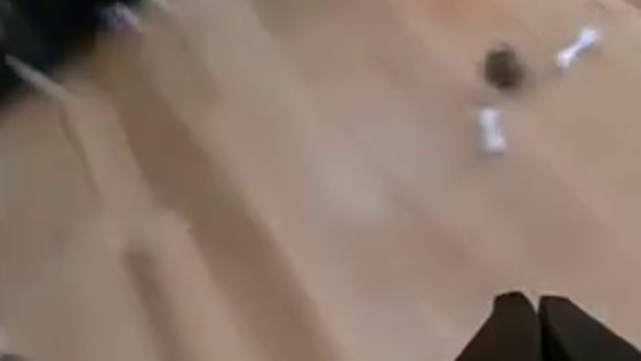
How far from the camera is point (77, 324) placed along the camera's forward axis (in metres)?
0.461

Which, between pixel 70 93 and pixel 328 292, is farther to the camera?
pixel 70 93

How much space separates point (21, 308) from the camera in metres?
0.496

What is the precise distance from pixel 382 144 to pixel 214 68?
0.535 feet

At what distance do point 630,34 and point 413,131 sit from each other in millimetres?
123

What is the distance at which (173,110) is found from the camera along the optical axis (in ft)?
1.681

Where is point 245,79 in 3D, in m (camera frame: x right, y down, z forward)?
(-0.045, -0.064, 0.488)

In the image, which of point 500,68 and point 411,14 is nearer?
point 500,68

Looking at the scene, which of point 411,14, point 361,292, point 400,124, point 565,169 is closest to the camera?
point 565,169

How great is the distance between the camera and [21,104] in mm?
619

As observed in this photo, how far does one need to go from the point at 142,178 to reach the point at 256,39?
116 mm

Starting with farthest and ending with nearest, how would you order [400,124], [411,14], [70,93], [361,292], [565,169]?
1. [70,93]
2. [411,14]
3. [400,124]
4. [361,292]
5. [565,169]

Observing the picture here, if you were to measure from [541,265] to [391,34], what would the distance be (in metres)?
0.184

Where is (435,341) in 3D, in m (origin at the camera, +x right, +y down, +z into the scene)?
(0.052, 0.072, 0.322)

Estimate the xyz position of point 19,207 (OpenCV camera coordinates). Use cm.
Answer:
(-20.2, 1.9, 55.2)

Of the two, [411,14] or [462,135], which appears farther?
[411,14]

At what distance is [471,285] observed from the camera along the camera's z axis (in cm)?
32.5

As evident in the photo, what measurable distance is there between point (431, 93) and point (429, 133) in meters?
0.026

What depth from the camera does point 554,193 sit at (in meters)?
0.323

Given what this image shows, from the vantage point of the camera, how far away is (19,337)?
1.583 feet

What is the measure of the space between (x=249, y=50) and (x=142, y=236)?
0.137 m

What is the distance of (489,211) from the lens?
0.339 metres

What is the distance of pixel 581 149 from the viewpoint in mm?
326
